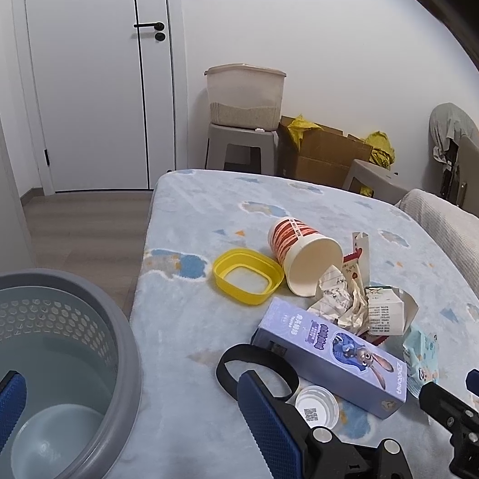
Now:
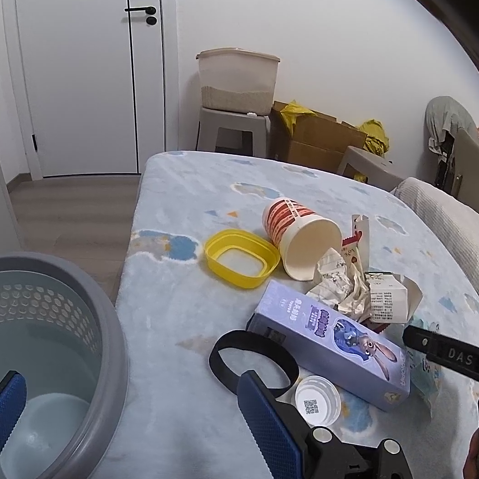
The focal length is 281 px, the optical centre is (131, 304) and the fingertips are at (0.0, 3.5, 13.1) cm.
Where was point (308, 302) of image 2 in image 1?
[309, 317]
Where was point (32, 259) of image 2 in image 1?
[48, 275]
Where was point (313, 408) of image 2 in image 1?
[312, 416]
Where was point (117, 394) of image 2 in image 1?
[132, 401]
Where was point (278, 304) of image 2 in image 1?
[280, 320]
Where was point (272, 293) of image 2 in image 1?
[274, 309]
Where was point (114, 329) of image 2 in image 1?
[128, 341]
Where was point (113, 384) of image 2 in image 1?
[128, 393]
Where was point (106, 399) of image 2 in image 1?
[121, 405]
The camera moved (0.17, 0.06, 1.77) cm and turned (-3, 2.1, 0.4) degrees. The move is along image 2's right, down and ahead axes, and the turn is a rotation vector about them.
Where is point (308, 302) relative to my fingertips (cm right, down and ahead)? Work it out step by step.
In image 1: (309, 317)
Lens distortion: too large to triangulate
Depth ≈ 18.8 cm
Right of the camera ≈ 13.8 cm
Down from the camera ≈ -0.2 cm
Offset = (right, down, depth) - fingertips = (13.8, -0.2, 18.8) - (0.0, 3.5, 13.1) = (13.8, -3.7, 5.7) cm
Between the fingers? no
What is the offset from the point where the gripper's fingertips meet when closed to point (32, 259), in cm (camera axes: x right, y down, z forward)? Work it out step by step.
In image 1: (48, 275)
Lens distortion: small
Without the rotation = (48, 275) rotated by (3, -2.1, -0.4) degrees = (36, 260)
Parallax in x = 36 - 32 = 4 px, too small to triangulate
Depth ≈ 26.2 cm
Right of the camera ≈ -9.7 cm
Down from the camera ≈ -4.5 cm
Offset = (right, down, depth) - fingertips = (-9.7, -4.5, 26.2) - (0.0, 3.5, 13.1) = (-9.7, -8.0, 13.1) cm
Between the fingers? no
